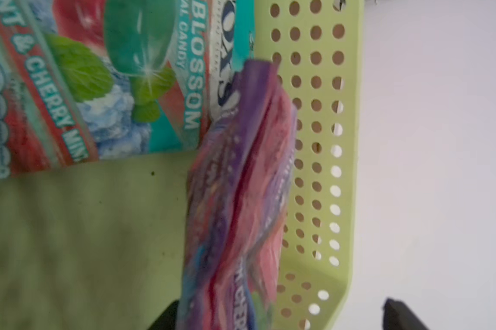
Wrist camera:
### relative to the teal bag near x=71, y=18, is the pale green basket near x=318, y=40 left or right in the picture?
Right

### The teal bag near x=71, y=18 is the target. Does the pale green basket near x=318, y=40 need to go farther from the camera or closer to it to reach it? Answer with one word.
Closer

